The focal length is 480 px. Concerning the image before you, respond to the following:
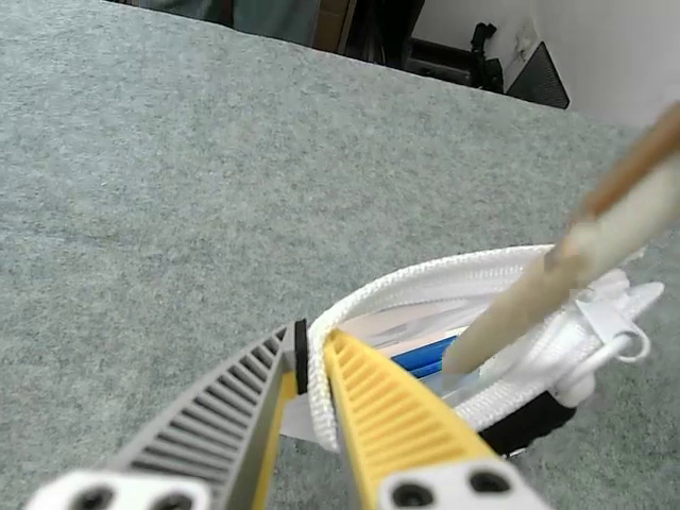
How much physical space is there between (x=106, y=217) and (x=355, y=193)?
203 millimetres

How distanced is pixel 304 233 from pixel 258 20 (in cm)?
67.0

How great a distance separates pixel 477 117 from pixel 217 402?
50.3 centimetres

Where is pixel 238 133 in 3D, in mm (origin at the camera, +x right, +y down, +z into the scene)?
(-82, -105, 437)

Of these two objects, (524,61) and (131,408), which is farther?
(524,61)

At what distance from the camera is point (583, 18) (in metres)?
1.234

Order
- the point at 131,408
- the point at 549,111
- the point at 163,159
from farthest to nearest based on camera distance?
the point at 549,111 > the point at 163,159 > the point at 131,408

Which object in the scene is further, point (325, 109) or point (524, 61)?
point (524, 61)

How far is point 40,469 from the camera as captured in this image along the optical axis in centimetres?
26.5

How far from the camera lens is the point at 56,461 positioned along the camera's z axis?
26.9cm

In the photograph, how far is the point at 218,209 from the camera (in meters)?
0.385

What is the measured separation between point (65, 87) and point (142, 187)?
128 mm

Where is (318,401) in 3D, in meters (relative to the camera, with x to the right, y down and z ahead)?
(-0.003, 0.040, 0.128)

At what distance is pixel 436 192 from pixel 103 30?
1.176ft

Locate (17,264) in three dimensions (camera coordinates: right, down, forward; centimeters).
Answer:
(-20.8, 1.0, 32.4)

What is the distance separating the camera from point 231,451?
8.8 centimetres

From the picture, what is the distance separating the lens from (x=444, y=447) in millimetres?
89

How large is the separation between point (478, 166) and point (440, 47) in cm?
137.8

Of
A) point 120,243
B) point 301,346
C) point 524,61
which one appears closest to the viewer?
point 301,346

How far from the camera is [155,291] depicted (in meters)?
0.335

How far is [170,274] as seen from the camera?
345 millimetres

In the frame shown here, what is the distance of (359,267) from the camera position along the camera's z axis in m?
0.386

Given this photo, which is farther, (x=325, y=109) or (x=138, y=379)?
(x=325, y=109)
